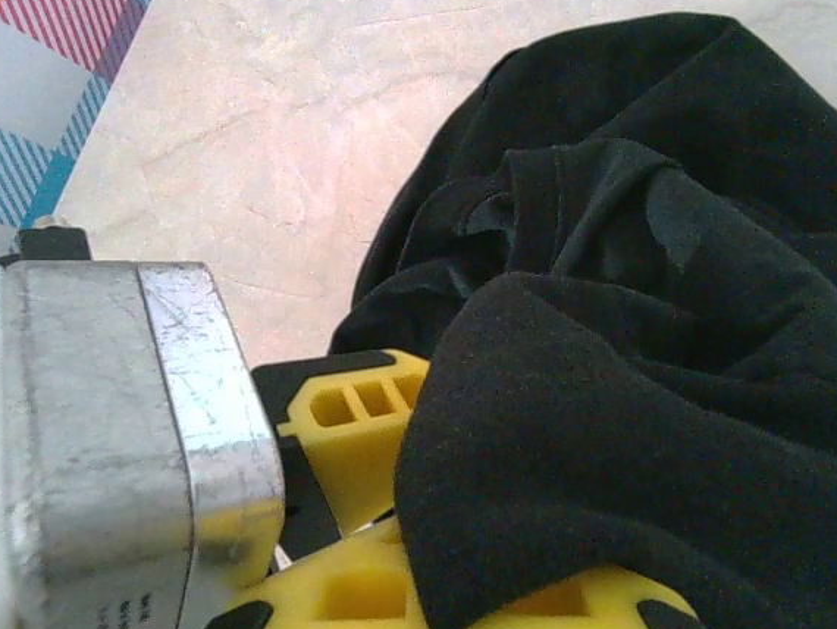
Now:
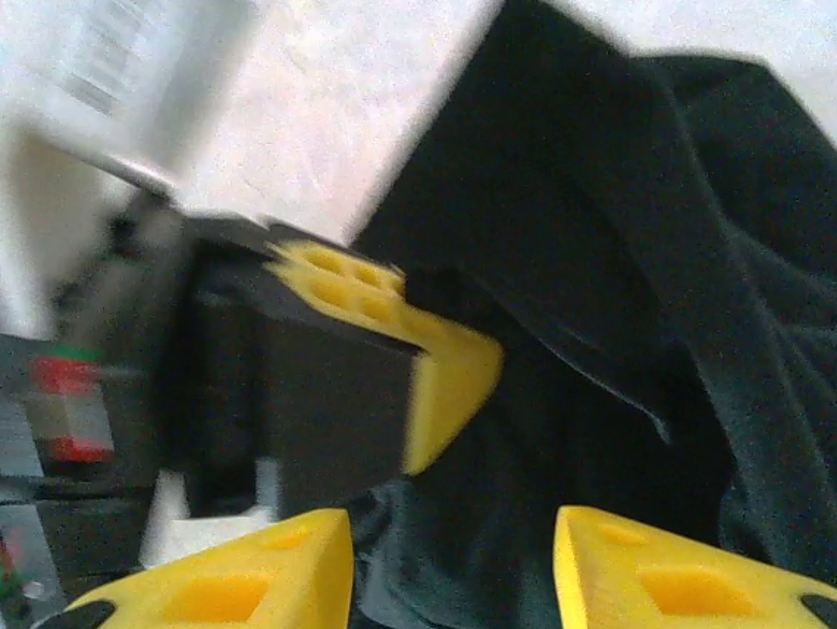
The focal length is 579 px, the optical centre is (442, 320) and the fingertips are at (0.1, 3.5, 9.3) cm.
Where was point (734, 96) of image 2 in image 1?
[709, 58]
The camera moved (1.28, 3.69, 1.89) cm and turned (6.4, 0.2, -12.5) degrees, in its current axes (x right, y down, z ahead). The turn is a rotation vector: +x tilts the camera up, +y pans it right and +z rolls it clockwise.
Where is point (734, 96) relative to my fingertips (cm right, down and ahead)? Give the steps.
Same point in image 1: (709, 58)
Lens distortion: small
Without the rotation = (709, 58) rotated by (-6.4, -0.2, 12.5) degrees = (738, 192)
Parallax in y = 192 - 96 = 96 px
Pixels from centre = 192 - 320 = -128 px
Depth = (focal length * move down - pixels from centre * move ahead) / parallax = (579 * 3.69 - (-128) * 1.89) / 96 = (2136.51 - (-241.92)) / 96 = 2378.43 / 96 = 24.8 cm
Right of the camera: about 12.7 cm
Down from the camera: about -9.7 cm
From the fingertips = (right, down, depth) - fingertips = (12.7, -9.7, 24.8) - (0.1, 3.5, 9.3) = (12.6, -13.2, 15.5) cm
Would closing now pinch that exact spot? no
